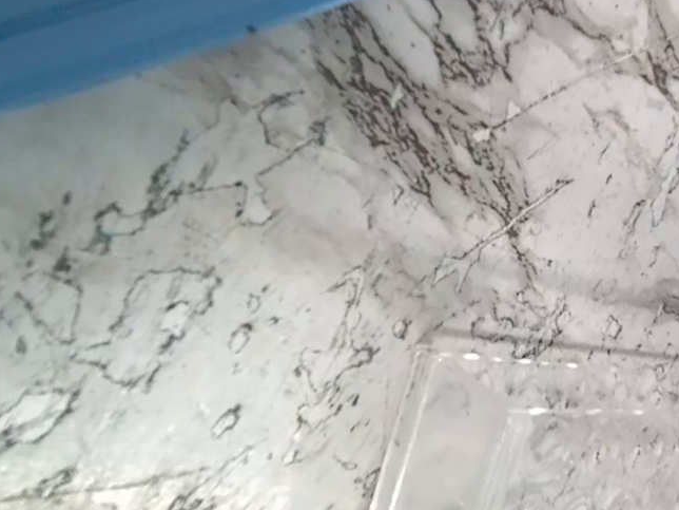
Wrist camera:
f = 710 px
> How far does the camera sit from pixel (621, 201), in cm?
about 18.8 centimeters
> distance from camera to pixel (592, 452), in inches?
about 8.2 inches
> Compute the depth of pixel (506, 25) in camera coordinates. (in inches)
about 6.1 inches
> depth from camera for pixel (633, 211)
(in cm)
about 19.1 centimeters
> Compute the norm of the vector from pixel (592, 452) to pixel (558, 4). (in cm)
about 12.6 centimeters
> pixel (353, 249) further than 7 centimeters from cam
yep
